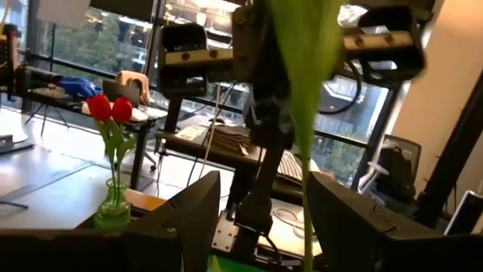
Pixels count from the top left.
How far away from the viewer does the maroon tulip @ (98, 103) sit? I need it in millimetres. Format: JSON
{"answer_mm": 404}

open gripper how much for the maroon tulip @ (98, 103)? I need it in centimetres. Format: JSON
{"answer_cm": 3.4}

